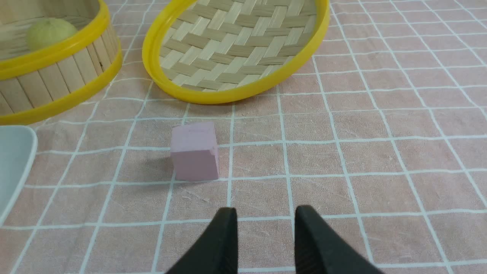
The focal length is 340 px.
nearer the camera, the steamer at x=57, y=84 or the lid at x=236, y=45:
the steamer
